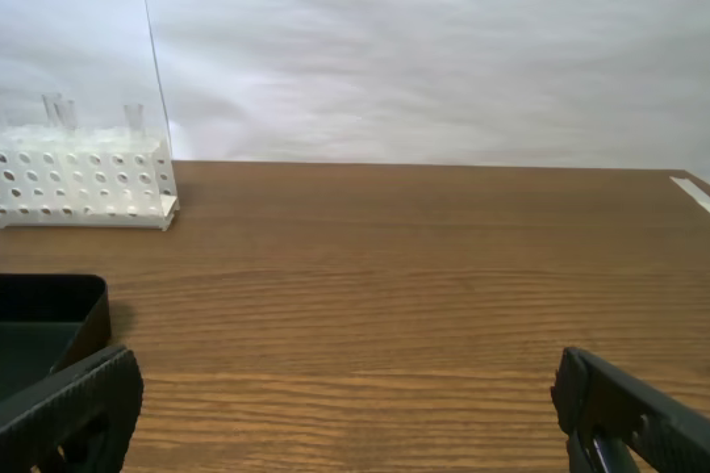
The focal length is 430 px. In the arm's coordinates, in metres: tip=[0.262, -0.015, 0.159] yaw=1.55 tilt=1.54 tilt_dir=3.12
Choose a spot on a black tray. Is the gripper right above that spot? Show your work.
Black tray: pixel (16, 323)
Spot straight below the gripper: below the picture
Error right in the picture ≈ -0.256 m
Error up in the picture ≈ 0.180 m
Picture right, in the arm's axes = (cos(yaw), sin(yaw)) = (cos(1.55), sin(1.55)) = (0.021, 1.000)
Picture up, in the arm's axes = (-sin(yaw), cos(yaw)) = (-1.000, 0.021)
Move = error right * picture right + error up * picture up = -0.256 * (0.021, 1.000) + 0.180 * (-1.000, 0.021) = (-0.185, -0.252) m
Target = tip + move = (0.262, -0.015) + (-0.185, -0.252) = (0.077, -0.267) m
Length of the move = sqrt((-0.185)^2 + (-0.252)^2) = 0.313 m
Lined up (within 0.02 m)? 0.313 >= 0.02, so no
